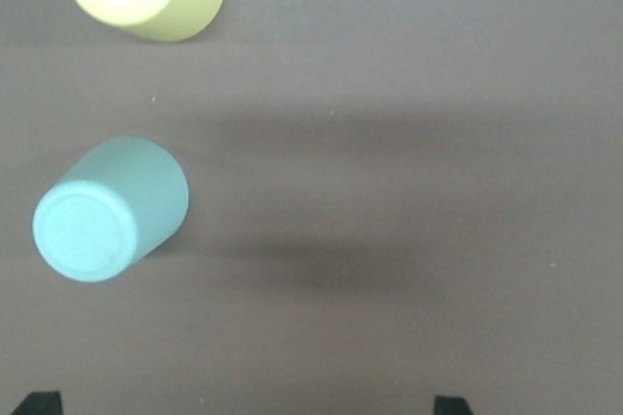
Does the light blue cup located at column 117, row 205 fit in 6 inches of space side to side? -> Yes.
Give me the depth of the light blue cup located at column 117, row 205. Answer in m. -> ~0.321 metres.
